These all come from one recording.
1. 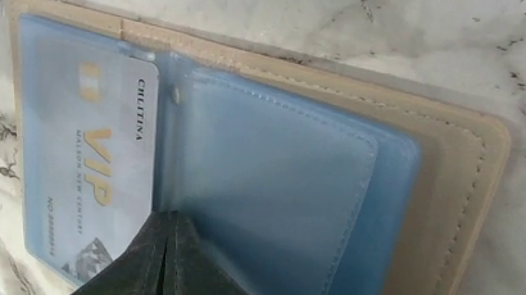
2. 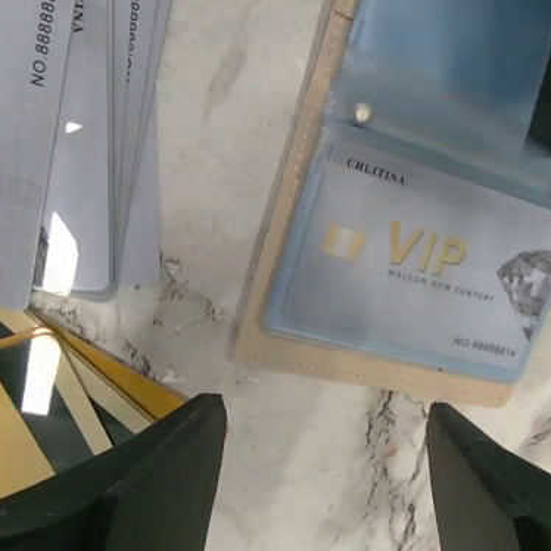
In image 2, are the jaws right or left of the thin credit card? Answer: left
